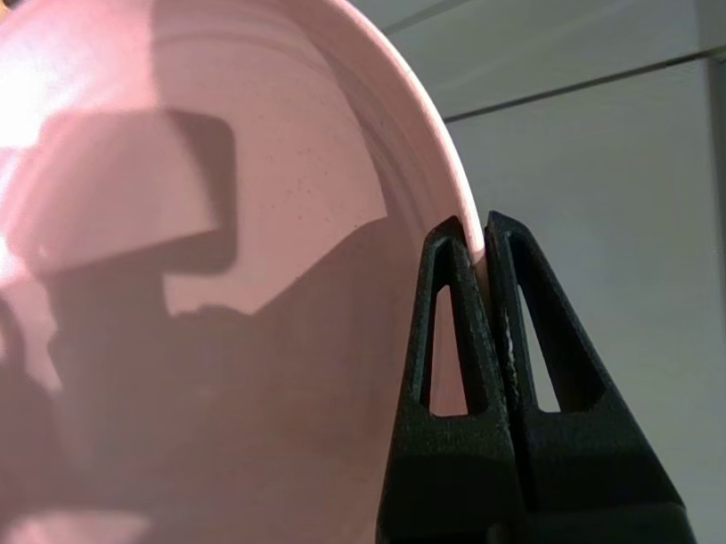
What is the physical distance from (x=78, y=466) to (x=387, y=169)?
0.149 metres

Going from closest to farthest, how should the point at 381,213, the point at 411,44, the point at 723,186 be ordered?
the point at 381,213
the point at 723,186
the point at 411,44

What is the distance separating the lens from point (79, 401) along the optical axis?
212 mm

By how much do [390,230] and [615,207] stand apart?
0.210 m

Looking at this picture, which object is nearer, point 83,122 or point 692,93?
point 83,122

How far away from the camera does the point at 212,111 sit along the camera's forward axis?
190mm

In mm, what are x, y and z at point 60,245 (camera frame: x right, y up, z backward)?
(-103, 9, -215)

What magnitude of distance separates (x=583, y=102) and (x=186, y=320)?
253 millimetres

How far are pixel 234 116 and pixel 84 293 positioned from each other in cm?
8.3

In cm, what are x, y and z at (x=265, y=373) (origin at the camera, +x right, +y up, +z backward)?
(-3.0, -3.2, -19.0)

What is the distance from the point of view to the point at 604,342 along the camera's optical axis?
0.334 m

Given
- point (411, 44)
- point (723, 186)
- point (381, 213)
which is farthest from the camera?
point (411, 44)

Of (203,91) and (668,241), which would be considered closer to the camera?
(203,91)

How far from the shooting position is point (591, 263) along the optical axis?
1.099 feet

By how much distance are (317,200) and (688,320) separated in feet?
0.749

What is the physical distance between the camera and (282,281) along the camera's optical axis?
0.186m

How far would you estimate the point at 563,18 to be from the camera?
328 millimetres

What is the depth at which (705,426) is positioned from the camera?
29.5 cm

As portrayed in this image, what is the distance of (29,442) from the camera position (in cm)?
21.2

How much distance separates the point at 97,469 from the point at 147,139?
0.372ft

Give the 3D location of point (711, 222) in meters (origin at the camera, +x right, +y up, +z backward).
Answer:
(0.181, 0.026, -0.281)

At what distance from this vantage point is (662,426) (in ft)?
1.026

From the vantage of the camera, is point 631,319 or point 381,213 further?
point 631,319
